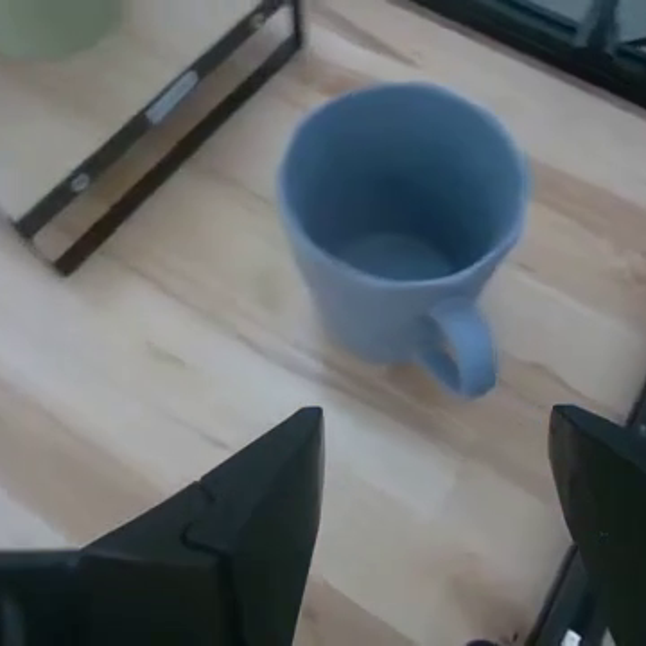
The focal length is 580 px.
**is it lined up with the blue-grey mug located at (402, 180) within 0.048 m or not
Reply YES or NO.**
YES

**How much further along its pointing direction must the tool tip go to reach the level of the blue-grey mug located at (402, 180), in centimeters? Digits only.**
17.3

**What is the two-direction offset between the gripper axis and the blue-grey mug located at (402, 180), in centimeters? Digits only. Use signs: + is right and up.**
[-0.1, 2.5]

